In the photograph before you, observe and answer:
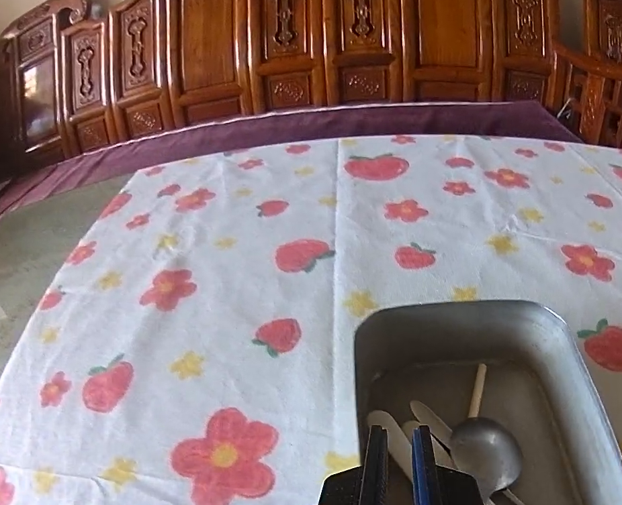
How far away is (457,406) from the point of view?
0.726 ft

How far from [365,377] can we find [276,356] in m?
0.08

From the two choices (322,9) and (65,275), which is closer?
(65,275)

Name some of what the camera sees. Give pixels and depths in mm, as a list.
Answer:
- tray [569, 350]: 187 mm
- carved wooden bench [334, 28]: 1091 mm
- metal spoon [485, 451]: 189 mm
- chopstick [477, 390]: 224 mm

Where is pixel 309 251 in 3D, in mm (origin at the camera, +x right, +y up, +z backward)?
(-2, 1, -374)

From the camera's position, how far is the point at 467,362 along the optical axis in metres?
0.24

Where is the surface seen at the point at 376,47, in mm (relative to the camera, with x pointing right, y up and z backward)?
(156, 607, -1097)

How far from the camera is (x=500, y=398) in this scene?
221 mm

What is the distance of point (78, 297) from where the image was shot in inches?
15.10

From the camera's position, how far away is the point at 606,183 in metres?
0.44

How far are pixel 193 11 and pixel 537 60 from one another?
1.05 metres

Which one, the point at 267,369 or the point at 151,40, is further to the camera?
the point at 151,40

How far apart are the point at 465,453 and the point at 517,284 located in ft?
0.55

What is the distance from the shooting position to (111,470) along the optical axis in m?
0.22

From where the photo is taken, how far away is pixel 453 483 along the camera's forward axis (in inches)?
3.11

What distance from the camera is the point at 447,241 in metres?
0.36

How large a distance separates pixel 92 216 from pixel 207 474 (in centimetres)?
45.4
